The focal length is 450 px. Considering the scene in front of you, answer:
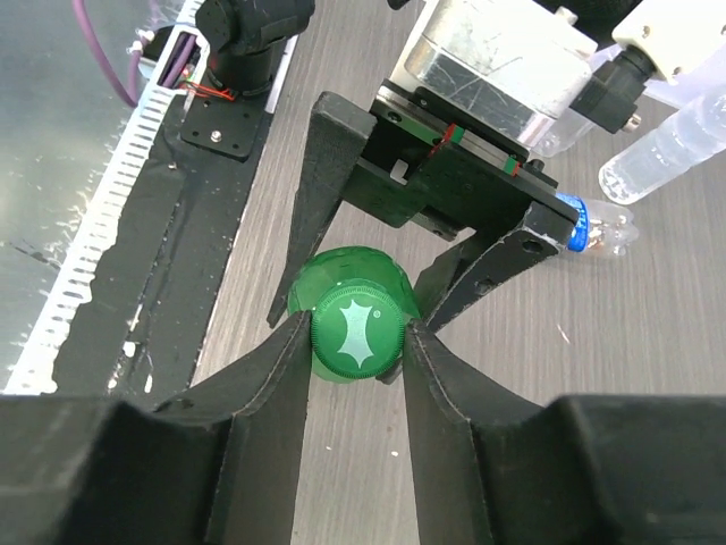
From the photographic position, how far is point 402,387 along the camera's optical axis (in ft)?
1.401

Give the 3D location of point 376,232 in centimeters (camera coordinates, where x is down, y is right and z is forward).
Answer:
(-4.2, 1.2, 47.2)

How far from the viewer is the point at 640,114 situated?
2.209 ft

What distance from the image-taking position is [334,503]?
377 millimetres

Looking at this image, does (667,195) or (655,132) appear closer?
(655,132)

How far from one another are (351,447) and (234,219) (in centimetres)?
24.0

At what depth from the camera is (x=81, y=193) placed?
39.5cm

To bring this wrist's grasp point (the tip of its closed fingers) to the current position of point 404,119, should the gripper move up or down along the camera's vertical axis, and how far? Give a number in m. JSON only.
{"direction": "up", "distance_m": 0.076}

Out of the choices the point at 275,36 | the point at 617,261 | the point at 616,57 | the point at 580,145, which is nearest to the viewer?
the point at 616,57

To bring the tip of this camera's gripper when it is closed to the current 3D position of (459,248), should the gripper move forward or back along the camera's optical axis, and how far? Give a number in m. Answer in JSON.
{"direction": "forward", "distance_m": 0.066}

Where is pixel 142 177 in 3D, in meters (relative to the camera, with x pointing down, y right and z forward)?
(-0.089, -0.210, 0.416)

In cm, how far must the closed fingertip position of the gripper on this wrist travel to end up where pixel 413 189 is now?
8.0

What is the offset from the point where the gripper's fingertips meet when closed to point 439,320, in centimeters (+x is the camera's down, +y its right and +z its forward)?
(0.5, 3.8, 6.1)

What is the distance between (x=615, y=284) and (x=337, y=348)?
521 mm

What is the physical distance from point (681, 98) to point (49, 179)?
0.891 meters

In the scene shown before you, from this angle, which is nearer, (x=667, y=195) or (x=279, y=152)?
(x=279, y=152)

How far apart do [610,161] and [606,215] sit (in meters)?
0.112

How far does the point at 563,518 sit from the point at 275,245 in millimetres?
414

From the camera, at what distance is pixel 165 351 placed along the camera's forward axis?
0.376 meters

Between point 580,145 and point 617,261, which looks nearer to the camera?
point 617,261

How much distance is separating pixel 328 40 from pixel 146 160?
10.53 inches

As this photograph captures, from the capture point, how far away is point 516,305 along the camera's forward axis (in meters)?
0.495

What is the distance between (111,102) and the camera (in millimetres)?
431

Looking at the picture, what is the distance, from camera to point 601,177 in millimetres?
595

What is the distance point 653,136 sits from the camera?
0.518 m

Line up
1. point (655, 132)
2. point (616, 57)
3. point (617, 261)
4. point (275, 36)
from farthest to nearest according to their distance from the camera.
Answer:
point (617, 261)
point (655, 132)
point (275, 36)
point (616, 57)

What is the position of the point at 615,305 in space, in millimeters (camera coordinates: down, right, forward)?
(41, 305, 537)
